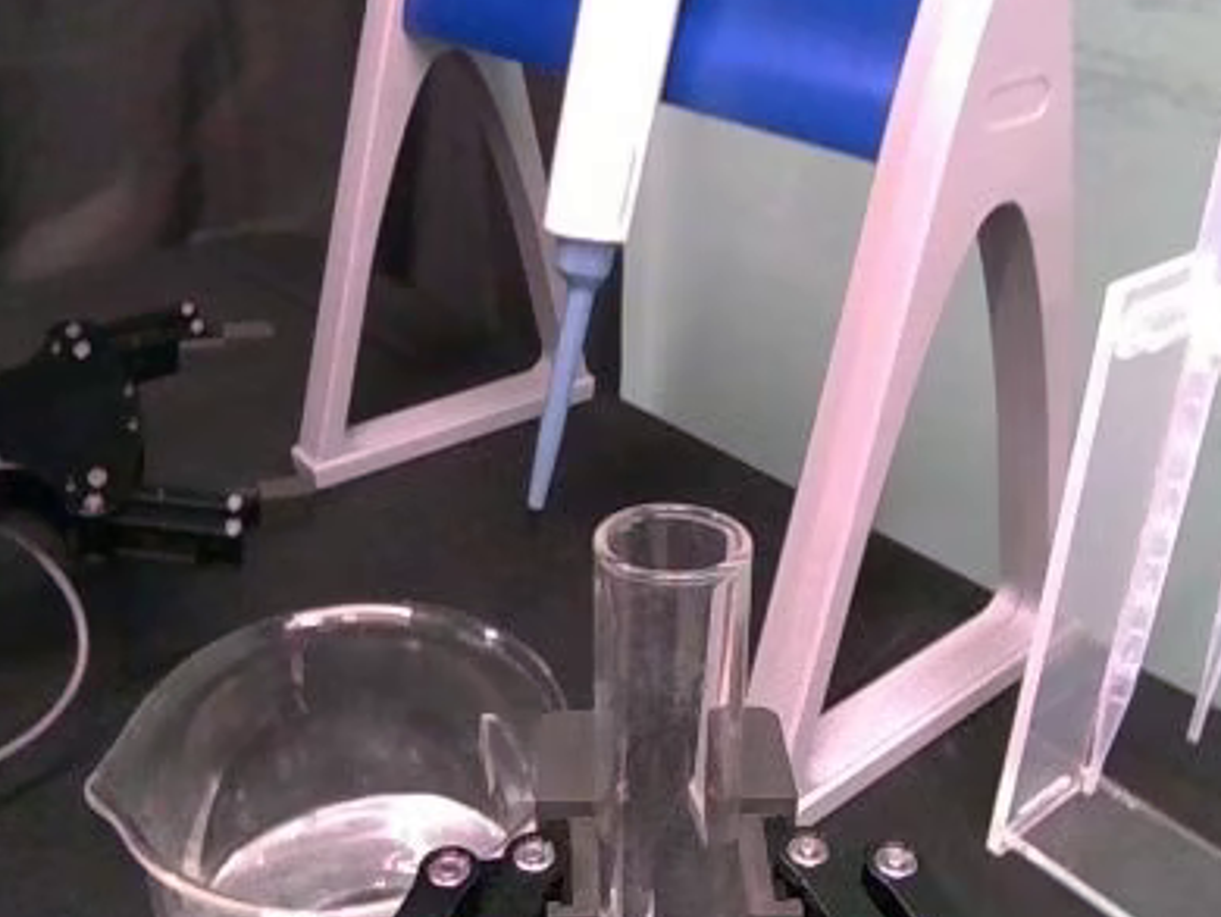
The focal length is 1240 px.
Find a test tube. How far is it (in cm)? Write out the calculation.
Pixel: (674, 802)
Edges: (602, 751), (737, 751)
Size in pixels = 737 − 602 = 135 px
True size ≈ 1.6 cm
Distance from the camera = focal length × true size / size in pixels = 1240 × 1.6 / 135 = 14.7 cm
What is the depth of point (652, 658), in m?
0.139
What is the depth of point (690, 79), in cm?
39.7
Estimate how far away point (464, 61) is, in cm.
55.8
